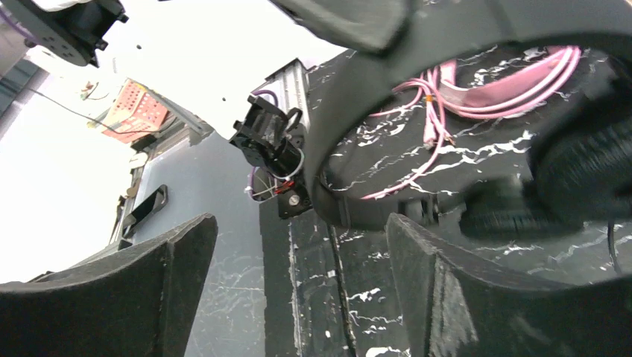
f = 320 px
distance camera to pixel 229,310 ... 50 cm.
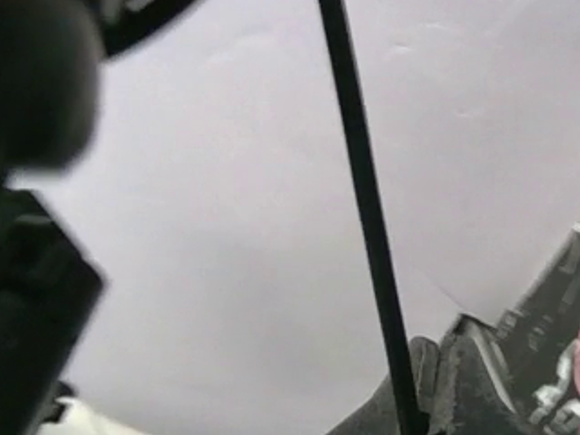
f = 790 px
distance camera to pixel 113,82 ... 68 cm.
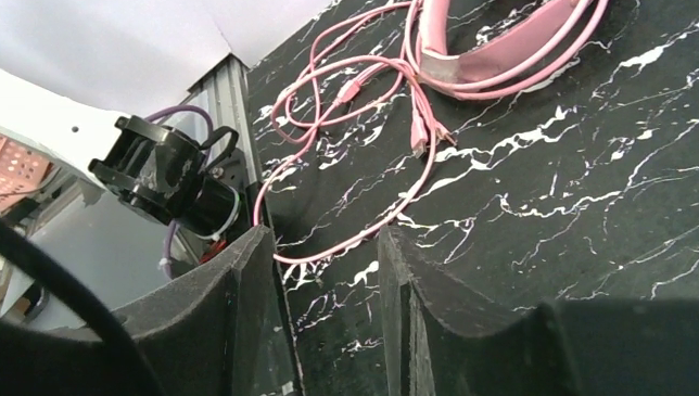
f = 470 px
distance camera to pixel 42,173 ... 88 cm.
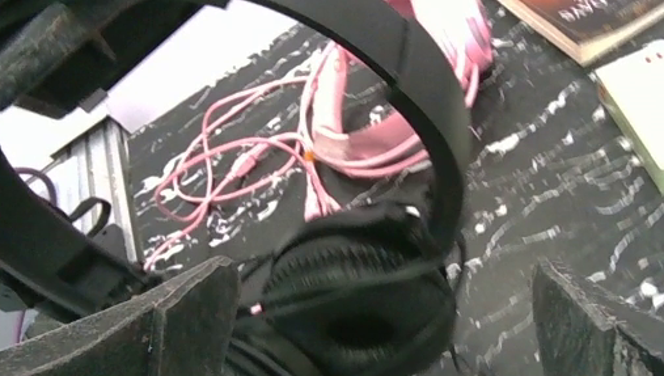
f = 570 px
distance camera to pixel 84,79 ... 19 cm.
